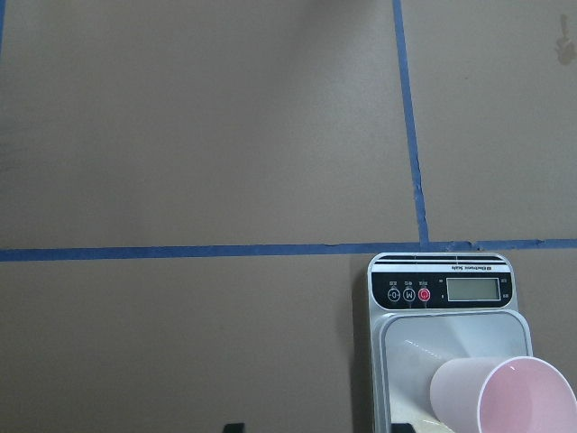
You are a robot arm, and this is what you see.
Find the distance between the spot at (x=7, y=221) and the spot at (x=41, y=192). Report lengths in cm.

3.5 centimetres.

How far would I have to move to get from the spot at (x=7, y=272) to the spot at (x=53, y=149) in a straight line in cm?

11.1 centimetres.

What's the length of the vector from the spot at (x=305, y=328) to the spot at (x=197, y=107) in cm?

22.9 centimetres.

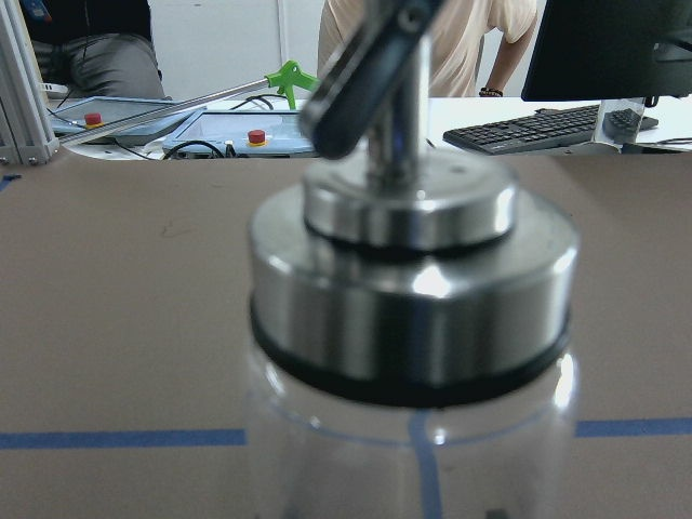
Find the distance between the spot at (x=383, y=213) and the spot at (x=467, y=355). Report lengths in cm.

8.4 centimetres.

How far would I have to move to get from the spot at (x=581, y=253) to the spot at (x=243, y=256) in a straight line in cm?

27.6 centimetres.

What's the length of the vector from the spot at (x=322, y=137) to the spot at (x=230, y=381) in cm?

16.3 centimetres.

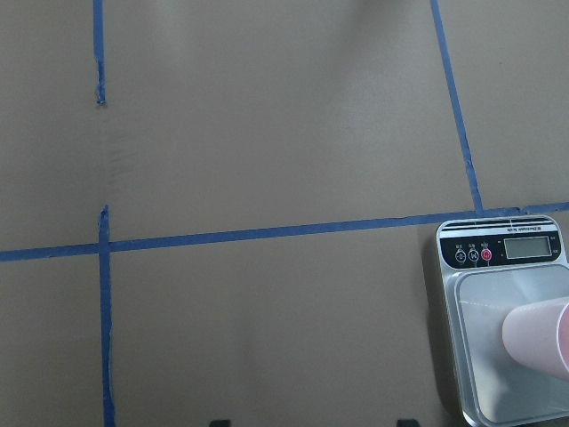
Find the distance between the spot at (x=204, y=253) and the spot at (x=156, y=281). Report lengths in cm.

5.3 centimetres.

How far would I have to move to get from the spot at (x=481, y=329) to the spot at (x=348, y=28) in a straight line in cm?

36.2 centimetres.

What's the length of the vector from the spot at (x=364, y=350) to the spot at (x=47, y=165) in cm?

36.2 centimetres.

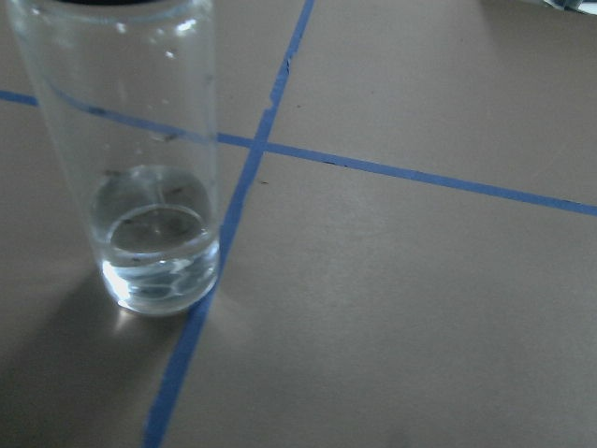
Find the distance between the spot at (x=463, y=391) and the spot at (x=353, y=422). Report lengths in cm.

6.0 centimetres.

How far would I have to move to get from the spot at (x=560, y=166) to the spot at (x=290, y=55) in a straight line in cm?

25.4 centimetres.

What's the length of the vector from the spot at (x=514, y=327) to the spot at (x=493, y=163) in cm?

14.7 centimetres.

